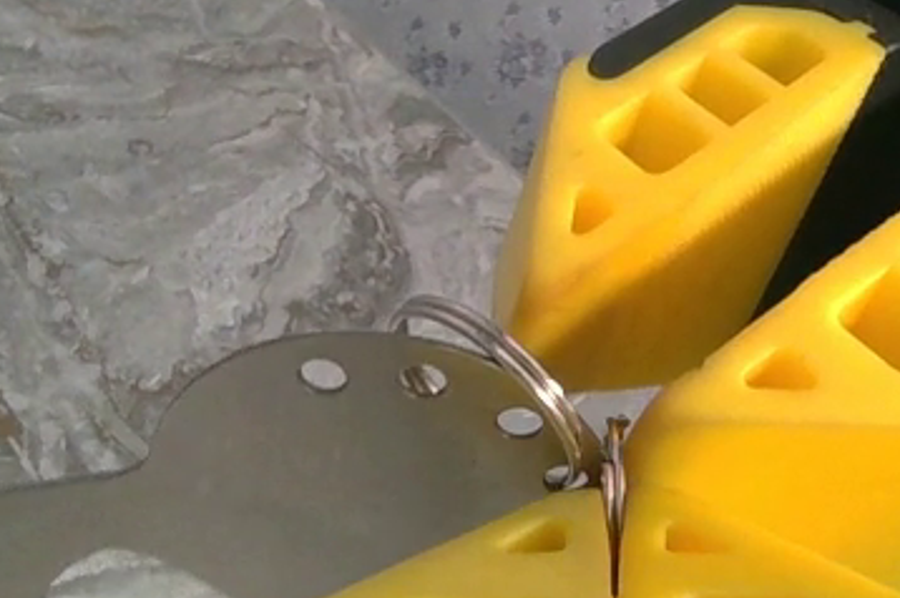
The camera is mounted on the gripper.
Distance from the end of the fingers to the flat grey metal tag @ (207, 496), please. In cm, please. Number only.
4.2
